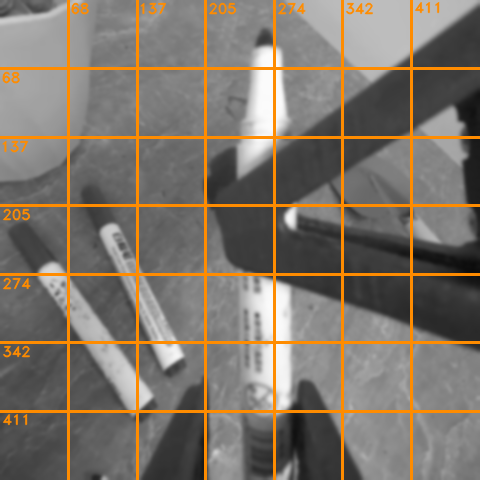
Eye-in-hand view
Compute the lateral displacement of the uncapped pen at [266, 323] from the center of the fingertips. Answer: right 0.2 in
